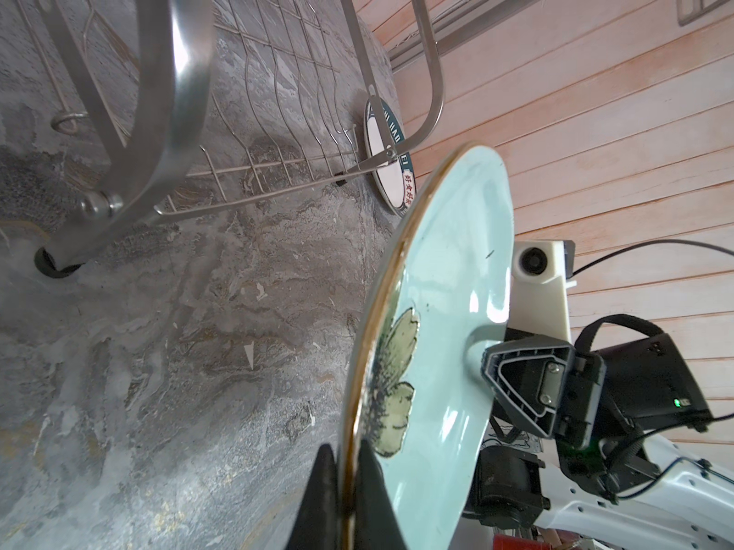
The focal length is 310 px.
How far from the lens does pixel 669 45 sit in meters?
0.579

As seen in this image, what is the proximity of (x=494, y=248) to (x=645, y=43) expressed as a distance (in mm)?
675

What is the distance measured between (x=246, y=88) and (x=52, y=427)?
27.8cm

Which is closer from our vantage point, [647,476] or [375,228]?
[647,476]

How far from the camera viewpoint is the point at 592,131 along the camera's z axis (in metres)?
0.634

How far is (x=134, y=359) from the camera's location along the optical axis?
0.166 meters

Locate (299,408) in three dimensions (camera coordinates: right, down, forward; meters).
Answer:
(-0.061, 0.112, 0.271)

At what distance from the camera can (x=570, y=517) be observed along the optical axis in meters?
0.372

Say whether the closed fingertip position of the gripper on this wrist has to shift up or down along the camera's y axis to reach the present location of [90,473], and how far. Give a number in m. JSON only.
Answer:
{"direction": "down", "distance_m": 0.038}

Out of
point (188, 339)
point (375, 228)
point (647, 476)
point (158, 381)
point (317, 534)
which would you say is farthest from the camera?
point (375, 228)

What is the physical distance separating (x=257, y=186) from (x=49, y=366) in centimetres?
18.8

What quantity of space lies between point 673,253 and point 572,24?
445 millimetres

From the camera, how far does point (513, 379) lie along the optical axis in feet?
0.759

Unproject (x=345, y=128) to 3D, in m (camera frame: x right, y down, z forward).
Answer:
(-0.033, -0.200, 0.455)

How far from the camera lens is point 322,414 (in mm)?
296

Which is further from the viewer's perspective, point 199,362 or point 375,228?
point 375,228

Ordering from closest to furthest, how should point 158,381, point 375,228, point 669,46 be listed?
point 158,381
point 375,228
point 669,46

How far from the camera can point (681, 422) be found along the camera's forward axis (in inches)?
9.86

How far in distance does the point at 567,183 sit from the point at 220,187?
2.225ft

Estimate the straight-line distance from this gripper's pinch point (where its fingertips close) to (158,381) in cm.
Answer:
14.4

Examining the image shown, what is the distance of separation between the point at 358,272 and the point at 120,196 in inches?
12.85

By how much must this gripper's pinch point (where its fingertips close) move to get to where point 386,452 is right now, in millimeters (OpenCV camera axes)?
(15, 19, 40)

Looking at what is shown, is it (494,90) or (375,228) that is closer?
(375,228)

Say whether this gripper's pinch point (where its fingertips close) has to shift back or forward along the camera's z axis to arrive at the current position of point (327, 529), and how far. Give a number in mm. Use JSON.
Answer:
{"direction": "back", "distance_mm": 33}

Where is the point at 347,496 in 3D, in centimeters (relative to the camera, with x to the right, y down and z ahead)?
(-0.5, 4.9, 7.1)

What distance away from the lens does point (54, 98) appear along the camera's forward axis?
6.16 inches

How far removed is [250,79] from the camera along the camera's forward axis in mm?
295
